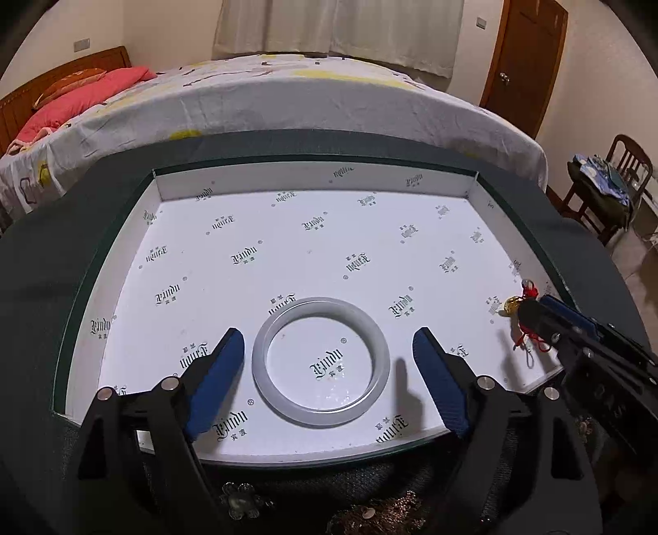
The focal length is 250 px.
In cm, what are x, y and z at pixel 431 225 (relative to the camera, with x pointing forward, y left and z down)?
(20.9, -8.9, -3.6)

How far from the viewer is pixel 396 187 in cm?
23.3

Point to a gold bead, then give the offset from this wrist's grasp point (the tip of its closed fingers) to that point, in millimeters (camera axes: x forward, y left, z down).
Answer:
[511, 305], offset (25, -138, -4)

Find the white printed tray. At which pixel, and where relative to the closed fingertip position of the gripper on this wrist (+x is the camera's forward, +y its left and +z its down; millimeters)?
(313, 181), offset (87, 14, -110)

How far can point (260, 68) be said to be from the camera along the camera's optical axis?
0.559 meters

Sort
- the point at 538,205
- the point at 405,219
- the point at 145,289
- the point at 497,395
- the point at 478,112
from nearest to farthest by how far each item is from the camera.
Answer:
1. the point at 497,395
2. the point at 145,289
3. the point at 405,219
4. the point at 538,205
5. the point at 478,112

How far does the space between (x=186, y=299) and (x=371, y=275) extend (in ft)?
0.394

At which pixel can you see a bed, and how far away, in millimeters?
(267, 103), 368 millimeters

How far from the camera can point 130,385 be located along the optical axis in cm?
9.6

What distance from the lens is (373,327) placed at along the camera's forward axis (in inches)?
5.21

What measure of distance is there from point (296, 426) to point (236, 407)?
31 millimetres

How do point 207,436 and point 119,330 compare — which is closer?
point 207,436

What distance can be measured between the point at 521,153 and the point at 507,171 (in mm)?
94

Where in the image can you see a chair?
[599,199]

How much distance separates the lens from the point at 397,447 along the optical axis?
7.2 centimetres

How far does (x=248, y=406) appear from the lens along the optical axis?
105 mm

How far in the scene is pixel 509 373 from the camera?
0.403 feet

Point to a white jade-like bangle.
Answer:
[321, 362]

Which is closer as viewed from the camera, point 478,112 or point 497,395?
point 497,395

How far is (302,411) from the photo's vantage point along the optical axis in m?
0.102

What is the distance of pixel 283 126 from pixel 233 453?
17.66 inches

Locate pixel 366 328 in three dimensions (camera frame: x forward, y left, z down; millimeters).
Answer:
(134, -20, 34)

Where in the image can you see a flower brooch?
(241,500)
